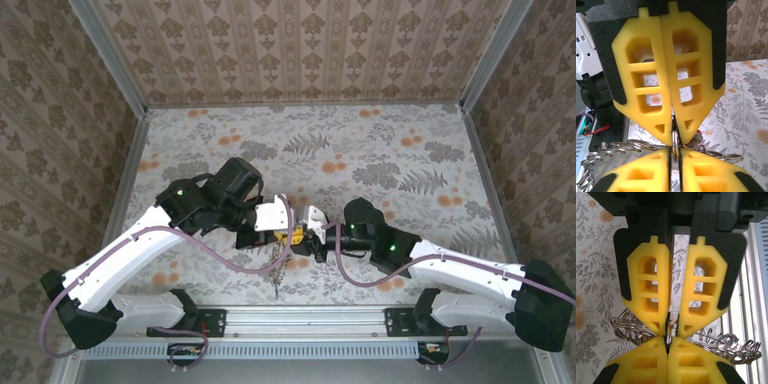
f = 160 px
If you stretched a string from point (666, 201) straight to point (761, 327), how long would it be?
Answer:
32.7 centimeters.
If you stretched a string from point (637, 290) straight to point (666, 204), how long would it be?
Answer:
4.7 centimeters.
If you stretched a string from point (577, 326) straight to point (641, 261), how long would it be?
Answer:
32.6 centimeters.
How far into the scene is point (719, 242), counting from the camera?
Answer:
7.4 centimeters.
Which of point (666, 204) and point (761, 327) is the camera farther from?
Answer:
Point (761, 327).
For point (637, 290) and point (577, 326), which is farther from the camera?
Answer:
Point (577, 326).
